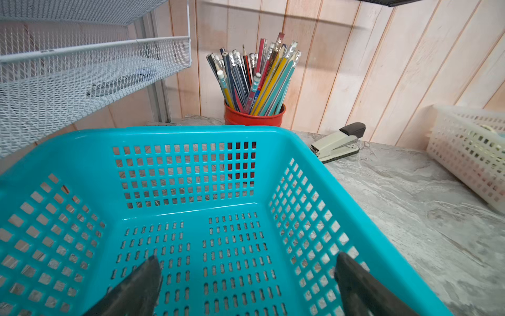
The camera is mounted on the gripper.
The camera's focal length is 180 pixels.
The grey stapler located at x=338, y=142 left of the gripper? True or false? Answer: false
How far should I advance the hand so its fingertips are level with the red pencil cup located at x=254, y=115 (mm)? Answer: 198
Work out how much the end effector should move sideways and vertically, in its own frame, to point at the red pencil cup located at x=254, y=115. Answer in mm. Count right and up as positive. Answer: +13, +29
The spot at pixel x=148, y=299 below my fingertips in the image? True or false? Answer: true
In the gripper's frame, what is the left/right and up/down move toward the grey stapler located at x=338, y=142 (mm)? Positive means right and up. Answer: +190, -42
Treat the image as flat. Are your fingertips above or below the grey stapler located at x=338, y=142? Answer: below
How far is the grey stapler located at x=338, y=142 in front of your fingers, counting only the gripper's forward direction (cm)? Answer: 28
